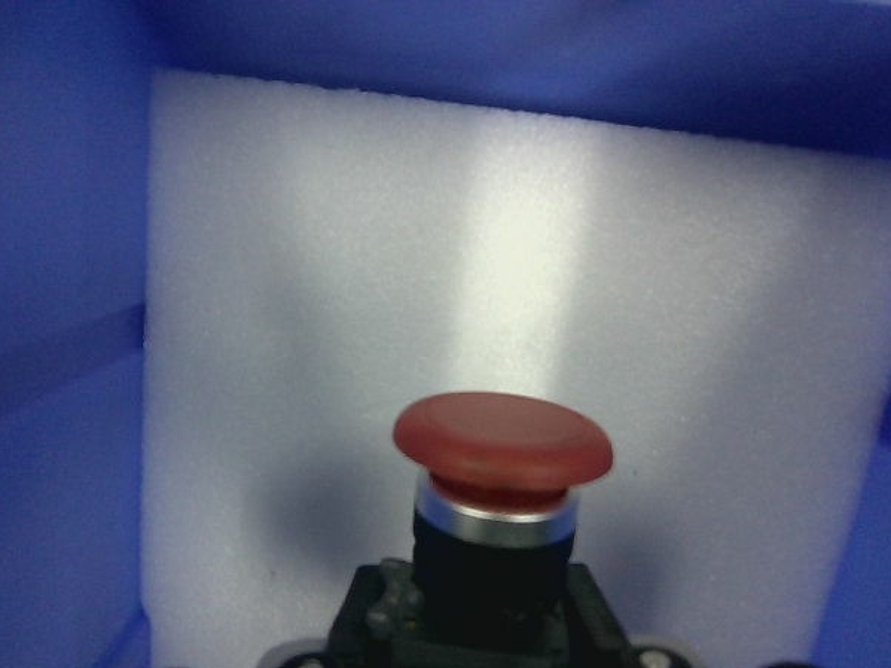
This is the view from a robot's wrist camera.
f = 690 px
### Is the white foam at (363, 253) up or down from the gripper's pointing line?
Move up.

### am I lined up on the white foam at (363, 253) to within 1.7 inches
no

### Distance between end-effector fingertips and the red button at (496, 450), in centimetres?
Around 5.3 centimetres to the red button at (496, 450).

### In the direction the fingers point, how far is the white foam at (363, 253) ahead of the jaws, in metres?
Roughly 0.016 metres.

